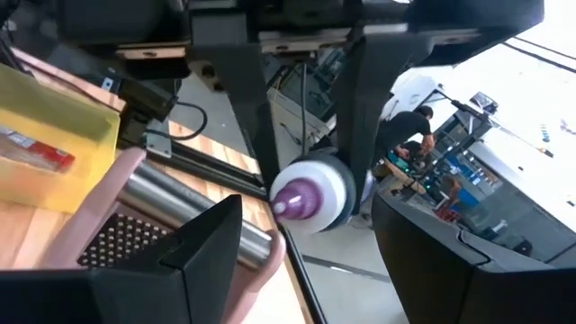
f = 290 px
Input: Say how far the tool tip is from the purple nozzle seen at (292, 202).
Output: Approximately 1.5 cm.
